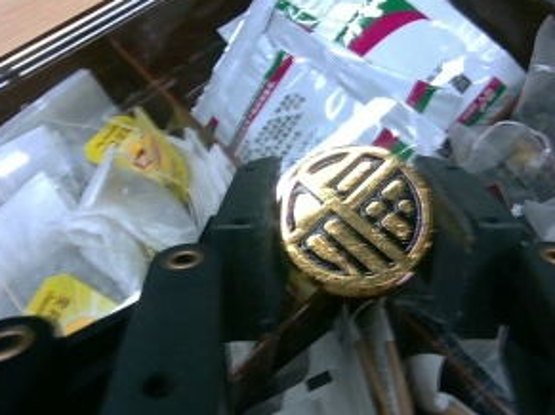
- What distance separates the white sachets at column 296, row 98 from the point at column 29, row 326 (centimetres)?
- 11.4 cm
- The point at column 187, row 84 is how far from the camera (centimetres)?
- 19.6 cm
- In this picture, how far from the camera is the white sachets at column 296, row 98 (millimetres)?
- 153 mm
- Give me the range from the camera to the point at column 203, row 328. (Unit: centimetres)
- 6.0 cm
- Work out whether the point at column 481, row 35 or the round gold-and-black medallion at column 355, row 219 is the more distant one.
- the point at column 481, row 35
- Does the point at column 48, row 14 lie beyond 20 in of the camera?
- nope
